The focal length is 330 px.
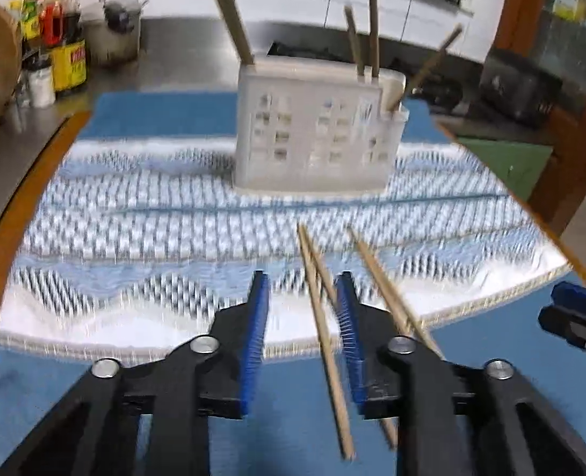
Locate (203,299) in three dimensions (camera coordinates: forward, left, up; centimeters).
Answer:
(26.7, 7.4, -5.2)

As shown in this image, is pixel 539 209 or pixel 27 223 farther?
pixel 539 209

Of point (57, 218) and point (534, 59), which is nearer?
point (57, 218)

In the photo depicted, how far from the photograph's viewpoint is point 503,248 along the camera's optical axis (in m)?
0.368

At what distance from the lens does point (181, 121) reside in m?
0.480

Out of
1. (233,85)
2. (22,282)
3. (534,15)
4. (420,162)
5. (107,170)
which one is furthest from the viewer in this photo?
(534,15)

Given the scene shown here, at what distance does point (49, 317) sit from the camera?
218 millimetres

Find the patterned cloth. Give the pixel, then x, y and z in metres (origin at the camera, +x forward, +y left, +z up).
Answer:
(149, 227), at (0.311, 0.144, 0.008)

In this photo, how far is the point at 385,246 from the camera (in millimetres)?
345

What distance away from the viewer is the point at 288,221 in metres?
0.353

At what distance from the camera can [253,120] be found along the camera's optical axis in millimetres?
312

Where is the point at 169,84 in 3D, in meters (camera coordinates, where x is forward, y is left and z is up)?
(0.669, 0.290, 0.346)

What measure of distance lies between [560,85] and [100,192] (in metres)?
1.380

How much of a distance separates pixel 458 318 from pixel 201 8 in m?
1.091

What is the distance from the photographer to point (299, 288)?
0.959 feet

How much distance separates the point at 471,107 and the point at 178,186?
3.316 ft

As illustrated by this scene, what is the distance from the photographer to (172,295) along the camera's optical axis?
0.265 meters

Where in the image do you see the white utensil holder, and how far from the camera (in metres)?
(318, 130), 0.327 metres

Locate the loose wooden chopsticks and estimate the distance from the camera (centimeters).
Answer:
(326, 334), 25.7 centimeters
